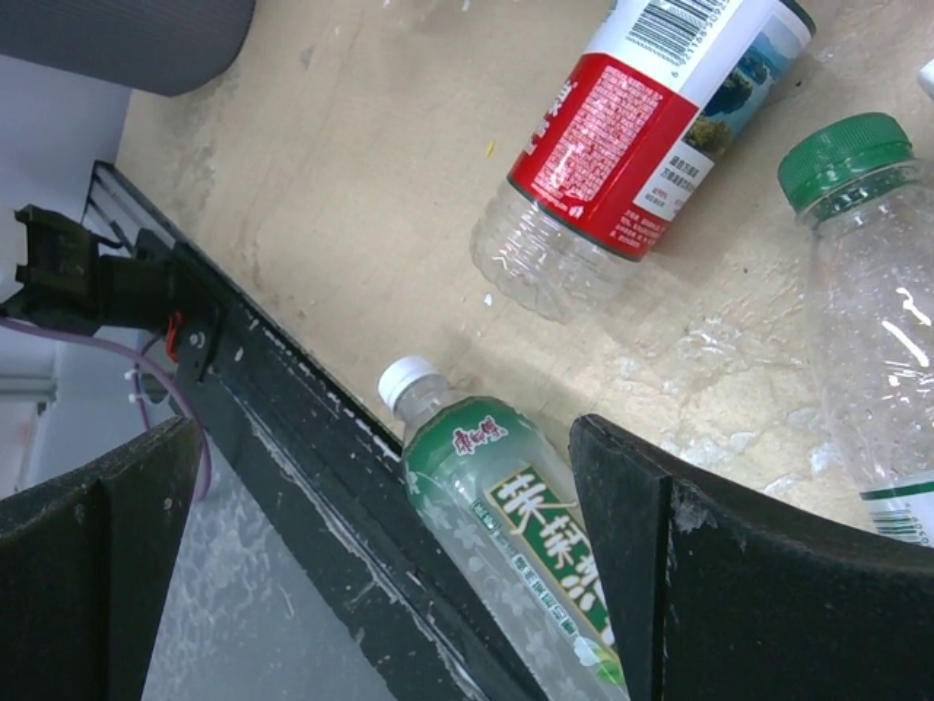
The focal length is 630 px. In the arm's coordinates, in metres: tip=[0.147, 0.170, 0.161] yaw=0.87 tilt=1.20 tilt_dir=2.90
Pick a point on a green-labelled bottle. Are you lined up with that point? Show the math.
Green-labelled bottle: at (488, 475)
Spot straight below the gripper: (675, 423)
Offset right in the picture ≈ -0.049 m
Offset up in the picture ≈ -0.020 m
Picture right, in the arm's axes = (cos(yaw), sin(yaw)) = (cos(0.87), sin(0.87)) = (0.645, 0.764)
Picture up, in the arm's axes = (-sin(yaw), cos(yaw)) = (-0.764, 0.645)
Move = offset right · picture right + offset up · picture up = -0.049 · (0.645, 0.764) + (-0.020) · (-0.764, 0.645) = (-0.016, -0.050) m
New position = tip + move = (0.147, 0.170) + (-0.016, -0.050) = (0.131, 0.120) m
Length of the move = √((-0.016)² + (-0.050)²) = 0.052 m
Lined up (within 0.02 m)? 0.052 ≥ 0.02, so no
